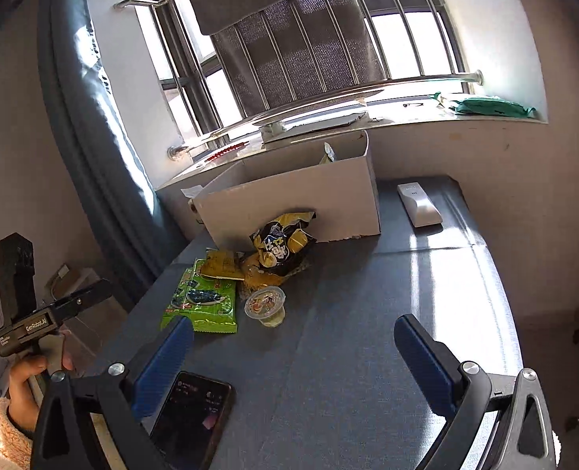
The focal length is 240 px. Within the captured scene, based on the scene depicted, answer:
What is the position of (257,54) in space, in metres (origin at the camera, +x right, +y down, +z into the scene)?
(-0.133, -0.746, 0.792)

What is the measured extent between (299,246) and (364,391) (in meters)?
0.175

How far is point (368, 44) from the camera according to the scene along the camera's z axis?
653mm

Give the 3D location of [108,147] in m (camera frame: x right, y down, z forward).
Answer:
(-0.553, -0.277, 0.557)

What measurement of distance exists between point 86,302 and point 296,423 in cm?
21.2

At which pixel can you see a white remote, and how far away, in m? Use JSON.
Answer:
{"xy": [419, 203], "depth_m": 0.322}

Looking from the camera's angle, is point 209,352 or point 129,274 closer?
point 209,352

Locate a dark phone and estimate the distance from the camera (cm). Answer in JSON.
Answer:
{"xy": [193, 425], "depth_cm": 16.0}

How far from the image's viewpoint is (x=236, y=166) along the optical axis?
521 millimetres

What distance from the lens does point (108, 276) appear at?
0.866 metres

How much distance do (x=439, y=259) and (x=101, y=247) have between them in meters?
1.155

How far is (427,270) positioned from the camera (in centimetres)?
25.0

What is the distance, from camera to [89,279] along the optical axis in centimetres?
73.0

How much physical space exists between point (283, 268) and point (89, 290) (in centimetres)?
22.2

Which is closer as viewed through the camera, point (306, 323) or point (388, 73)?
point (306, 323)

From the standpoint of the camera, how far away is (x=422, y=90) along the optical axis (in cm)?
76.4

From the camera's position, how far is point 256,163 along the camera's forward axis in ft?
1.757

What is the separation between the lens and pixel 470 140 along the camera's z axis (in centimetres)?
37.6

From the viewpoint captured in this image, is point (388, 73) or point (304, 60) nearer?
point (388, 73)
